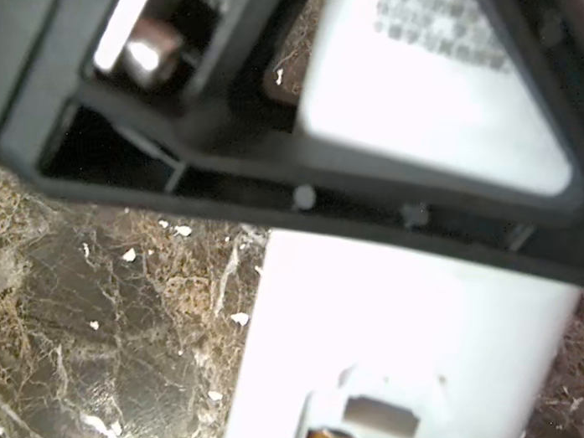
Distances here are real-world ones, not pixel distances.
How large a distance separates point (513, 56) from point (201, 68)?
3.7cm

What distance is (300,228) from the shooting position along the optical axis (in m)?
0.073

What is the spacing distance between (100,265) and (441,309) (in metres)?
0.254

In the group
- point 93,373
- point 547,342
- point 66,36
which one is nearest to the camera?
point 66,36

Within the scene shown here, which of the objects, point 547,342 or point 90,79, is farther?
point 547,342

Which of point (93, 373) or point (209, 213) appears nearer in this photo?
point (209, 213)

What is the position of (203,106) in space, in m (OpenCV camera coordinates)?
(-0.011, -0.013, 0.068)

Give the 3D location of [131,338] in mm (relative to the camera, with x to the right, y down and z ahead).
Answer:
(-79, 55, 292)

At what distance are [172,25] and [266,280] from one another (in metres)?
0.041

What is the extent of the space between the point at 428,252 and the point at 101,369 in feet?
0.827

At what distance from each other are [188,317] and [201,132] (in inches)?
9.15

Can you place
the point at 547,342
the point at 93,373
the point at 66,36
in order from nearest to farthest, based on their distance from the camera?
the point at 66,36 → the point at 547,342 → the point at 93,373

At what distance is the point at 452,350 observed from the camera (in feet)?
0.282

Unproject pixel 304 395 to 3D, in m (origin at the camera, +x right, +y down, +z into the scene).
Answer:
(0.002, 0.026, 0.092)

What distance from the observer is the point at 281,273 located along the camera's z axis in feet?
0.289

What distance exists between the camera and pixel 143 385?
0.933ft

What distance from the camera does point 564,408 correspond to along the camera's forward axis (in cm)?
24.6

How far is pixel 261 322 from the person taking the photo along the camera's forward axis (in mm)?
92

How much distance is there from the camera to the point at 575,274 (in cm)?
7.5

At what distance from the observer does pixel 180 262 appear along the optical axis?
29.8 centimetres

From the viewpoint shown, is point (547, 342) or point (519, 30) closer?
point (519, 30)

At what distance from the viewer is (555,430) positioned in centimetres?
24.4
